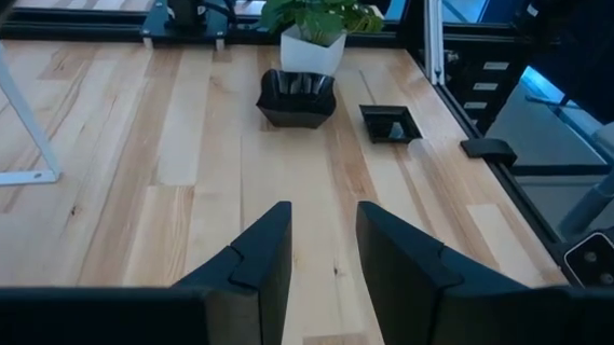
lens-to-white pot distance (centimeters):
44.2
